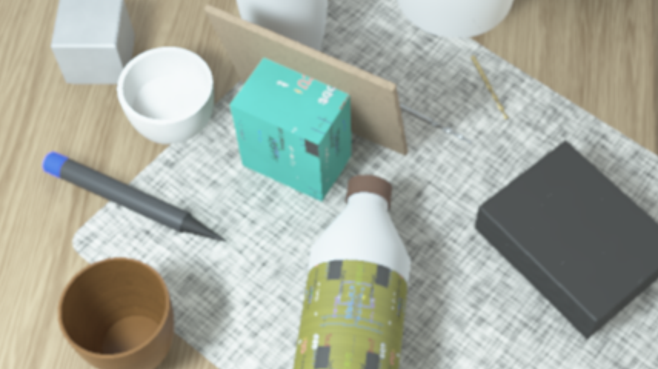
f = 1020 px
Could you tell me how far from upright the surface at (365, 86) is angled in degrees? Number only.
13
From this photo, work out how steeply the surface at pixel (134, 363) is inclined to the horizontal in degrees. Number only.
85
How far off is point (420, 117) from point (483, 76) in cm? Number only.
6.0
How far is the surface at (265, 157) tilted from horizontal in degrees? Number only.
90
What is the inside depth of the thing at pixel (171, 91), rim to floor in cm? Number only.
2.5
